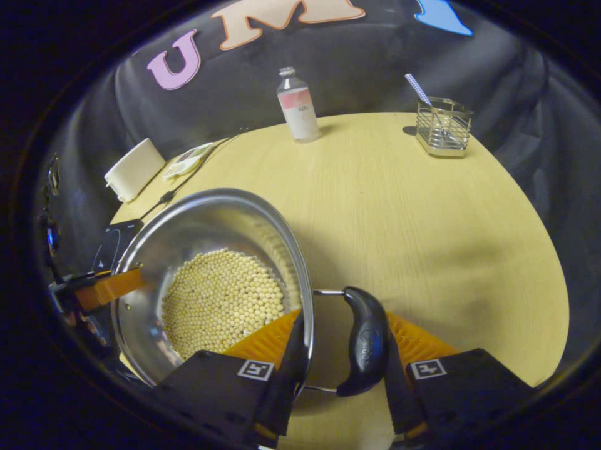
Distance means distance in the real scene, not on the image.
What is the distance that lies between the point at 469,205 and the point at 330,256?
0.20 metres

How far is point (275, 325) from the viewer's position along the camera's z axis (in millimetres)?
114

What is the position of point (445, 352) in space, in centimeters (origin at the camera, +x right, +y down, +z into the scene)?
(6.5, 7.0, 5.8)

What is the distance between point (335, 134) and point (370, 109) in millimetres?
187

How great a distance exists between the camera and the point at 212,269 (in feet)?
0.74

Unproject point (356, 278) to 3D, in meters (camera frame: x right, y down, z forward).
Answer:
(0.054, 0.060, 0.185)

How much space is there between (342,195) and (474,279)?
0.20 meters

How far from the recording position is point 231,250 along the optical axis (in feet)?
0.76

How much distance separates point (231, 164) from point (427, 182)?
392mm

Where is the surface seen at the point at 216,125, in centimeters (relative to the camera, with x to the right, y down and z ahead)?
(-29.9, -37.3, 55.7)

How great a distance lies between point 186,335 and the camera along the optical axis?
17.7 cm

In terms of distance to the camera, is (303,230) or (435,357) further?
(303,230)

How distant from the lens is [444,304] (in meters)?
0.14

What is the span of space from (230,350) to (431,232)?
0.22 m

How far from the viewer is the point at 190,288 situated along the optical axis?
21.7 centimetres

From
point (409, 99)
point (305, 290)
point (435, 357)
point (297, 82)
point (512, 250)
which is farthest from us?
point (409, 99)

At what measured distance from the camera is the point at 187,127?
56.2 centimetres

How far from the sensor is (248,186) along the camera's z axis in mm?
335

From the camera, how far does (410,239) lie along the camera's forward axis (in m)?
0.19

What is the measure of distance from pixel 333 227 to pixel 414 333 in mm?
163

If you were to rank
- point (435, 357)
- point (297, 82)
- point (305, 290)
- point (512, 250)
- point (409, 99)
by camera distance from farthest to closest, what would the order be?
1. point (409, 99)
2. point (297, 82)
3. point (512, 250)
4. point (305, 290)
5. point (435, 357)

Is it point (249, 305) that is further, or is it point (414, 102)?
point (414, 102)

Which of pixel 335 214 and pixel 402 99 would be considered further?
pixel 402 99
